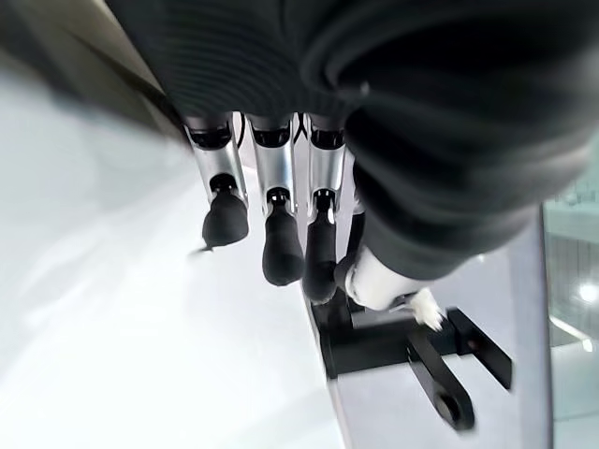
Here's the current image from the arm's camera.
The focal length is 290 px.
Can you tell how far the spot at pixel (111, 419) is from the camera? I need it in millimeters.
Estimated at 77 millimeters.
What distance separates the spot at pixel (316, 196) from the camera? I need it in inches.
The camera is 5.9 inches from the spot at pixel (316, 196).
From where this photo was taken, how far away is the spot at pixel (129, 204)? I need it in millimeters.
Maybe 88 millimeters.
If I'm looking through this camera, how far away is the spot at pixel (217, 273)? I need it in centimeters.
The camera is 10.5 centimeters from the spot at pixel (217, 273).
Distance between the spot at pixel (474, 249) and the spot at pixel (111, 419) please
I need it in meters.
They're about 0.101 meters apart.
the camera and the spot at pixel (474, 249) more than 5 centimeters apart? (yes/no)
Yes.
